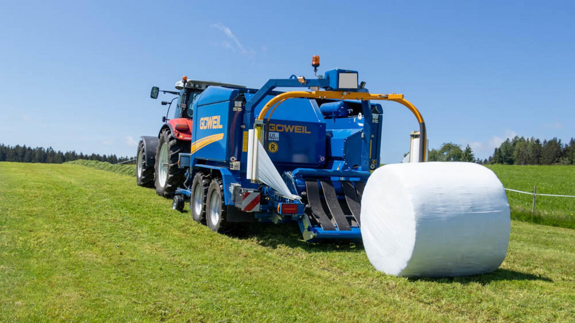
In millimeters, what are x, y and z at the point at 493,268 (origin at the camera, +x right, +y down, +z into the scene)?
(2306, 1197, 5441)

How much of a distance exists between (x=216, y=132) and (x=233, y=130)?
67 cm

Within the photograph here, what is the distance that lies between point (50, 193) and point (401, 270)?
8266mm

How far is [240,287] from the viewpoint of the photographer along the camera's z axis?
478cm

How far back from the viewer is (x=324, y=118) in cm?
938

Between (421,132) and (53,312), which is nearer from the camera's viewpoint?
(53,312)

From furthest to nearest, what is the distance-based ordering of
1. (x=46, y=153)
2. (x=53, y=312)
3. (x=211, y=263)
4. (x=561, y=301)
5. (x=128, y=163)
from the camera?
1. (x=46, y=153)
2. (x=128, y=163)
3. (x=211, y=263)
4. (x=561, y=301)
5. (x=53, y=312)

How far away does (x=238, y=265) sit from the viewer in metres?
5.74

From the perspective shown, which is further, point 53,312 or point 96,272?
point 96,272

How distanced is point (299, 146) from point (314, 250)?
6.99 ft

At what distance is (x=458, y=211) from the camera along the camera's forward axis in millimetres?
5059

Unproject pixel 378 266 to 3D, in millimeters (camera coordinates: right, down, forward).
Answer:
(1077, 1240, 5750)

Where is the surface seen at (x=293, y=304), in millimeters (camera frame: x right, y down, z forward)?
(58, 1282, 4352)

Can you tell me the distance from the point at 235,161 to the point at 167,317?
4113 millimetres

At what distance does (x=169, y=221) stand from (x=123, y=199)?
8.28 ft

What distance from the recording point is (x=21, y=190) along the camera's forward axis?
10.7m

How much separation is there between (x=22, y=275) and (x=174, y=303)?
5.70 ft

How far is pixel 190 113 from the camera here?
12.6m

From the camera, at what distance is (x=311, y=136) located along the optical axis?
333 inches

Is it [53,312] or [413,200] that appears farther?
[413,200]

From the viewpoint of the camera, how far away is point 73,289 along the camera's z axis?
14.6ft

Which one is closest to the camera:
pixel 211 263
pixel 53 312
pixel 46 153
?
pixel 53 312

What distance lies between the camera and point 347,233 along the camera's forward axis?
6.94m
